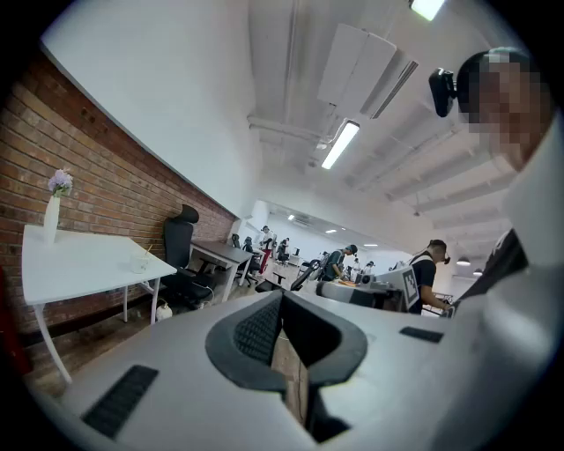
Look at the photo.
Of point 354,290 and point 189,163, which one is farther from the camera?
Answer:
Point 189,163
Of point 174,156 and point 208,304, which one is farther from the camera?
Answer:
Point 208,304
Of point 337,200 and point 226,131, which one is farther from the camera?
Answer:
Point 337,200
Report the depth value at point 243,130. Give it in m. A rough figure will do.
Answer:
1.9 meters
